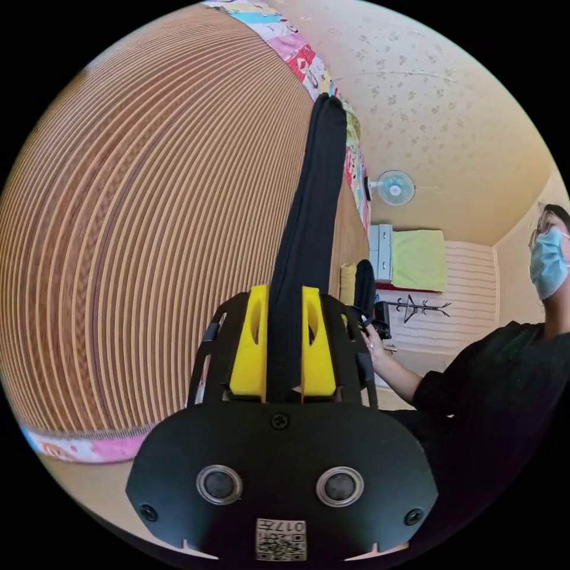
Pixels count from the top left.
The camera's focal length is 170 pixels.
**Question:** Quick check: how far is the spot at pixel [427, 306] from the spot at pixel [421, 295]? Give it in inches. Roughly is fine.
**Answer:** Looks like 8in.

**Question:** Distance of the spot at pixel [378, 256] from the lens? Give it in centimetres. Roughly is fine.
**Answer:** It's 232cm away.

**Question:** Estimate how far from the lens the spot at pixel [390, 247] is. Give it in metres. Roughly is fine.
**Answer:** It's about 2.25m away.

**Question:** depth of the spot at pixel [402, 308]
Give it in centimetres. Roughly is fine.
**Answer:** Looks like 238cm.

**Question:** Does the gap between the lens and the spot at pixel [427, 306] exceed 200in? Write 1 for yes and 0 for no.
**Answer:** 0

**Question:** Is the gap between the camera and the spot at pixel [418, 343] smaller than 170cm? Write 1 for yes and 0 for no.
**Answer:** 0

